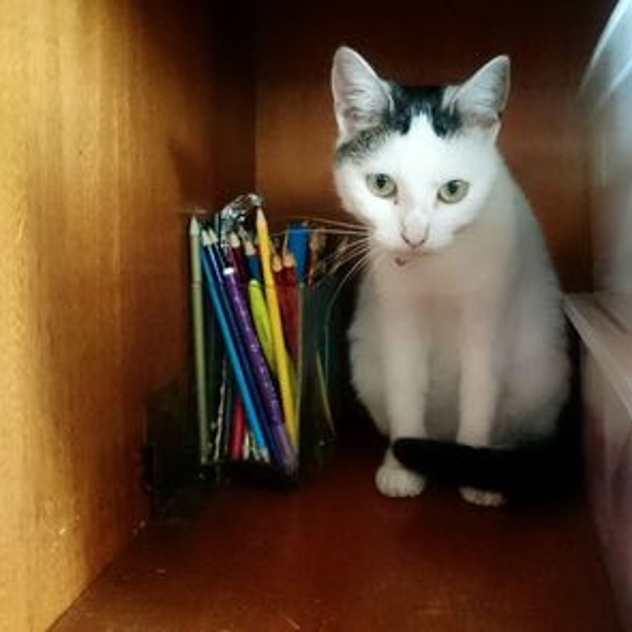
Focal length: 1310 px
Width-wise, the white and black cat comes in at 5 inches.
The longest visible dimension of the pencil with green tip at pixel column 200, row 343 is 7 inches.
